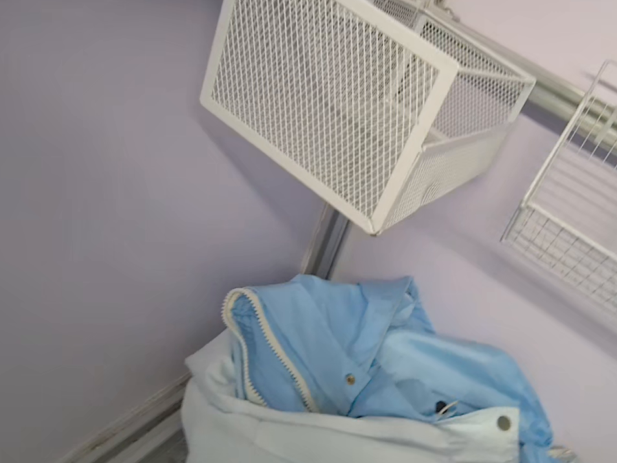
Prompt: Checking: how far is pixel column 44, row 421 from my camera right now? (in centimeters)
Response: 39.2 centimeters

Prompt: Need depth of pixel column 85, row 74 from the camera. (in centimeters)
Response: 27.7 centimeters

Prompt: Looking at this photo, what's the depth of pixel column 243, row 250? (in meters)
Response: 0.497 meters

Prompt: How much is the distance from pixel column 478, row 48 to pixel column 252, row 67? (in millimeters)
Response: 271 millimeters

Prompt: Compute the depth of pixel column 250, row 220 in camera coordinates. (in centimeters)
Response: 47.7 centimeters

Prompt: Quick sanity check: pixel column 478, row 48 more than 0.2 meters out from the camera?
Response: Yes

